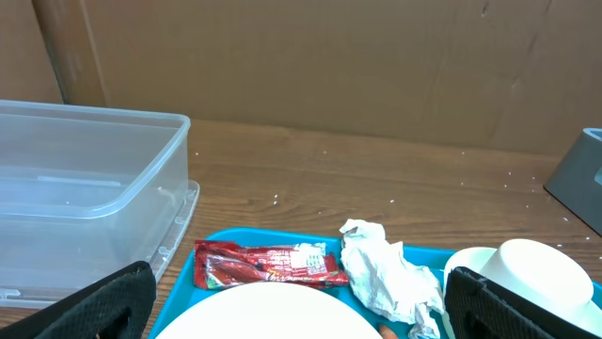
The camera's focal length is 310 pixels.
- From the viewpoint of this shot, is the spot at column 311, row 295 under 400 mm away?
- yes
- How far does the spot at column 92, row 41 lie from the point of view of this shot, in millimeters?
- 577 mm
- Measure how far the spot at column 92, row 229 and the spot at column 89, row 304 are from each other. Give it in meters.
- 0.201 m
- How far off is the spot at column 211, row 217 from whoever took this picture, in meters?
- 0.367 m
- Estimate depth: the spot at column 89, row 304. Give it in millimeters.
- 67 mm
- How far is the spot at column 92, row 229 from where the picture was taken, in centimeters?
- 23.2 cm
